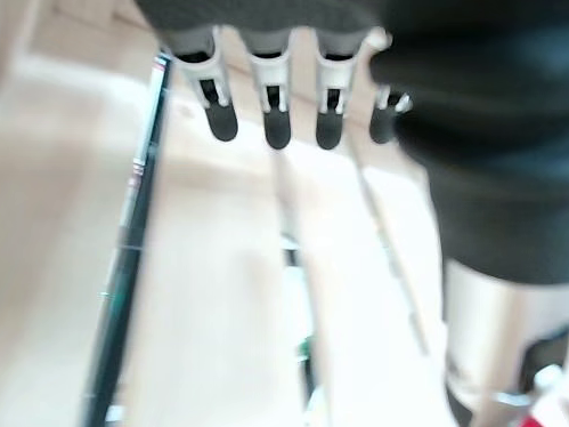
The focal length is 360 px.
depth order the surface at <170, 46> vs the surface at <464, 365> - farther: surface at <170, 46>
the surface at <503, 298> z-depth (centimeters): 6.4
the surface at <186, 32> camera depth (centimeters): 9.8
the surface at <232, 128> z-depth (centimeters): 16.3
the surface at <449, 48> depth (centimeters): 5.1
camera depth of the surface at <449, 227> (centimeters): 6.6
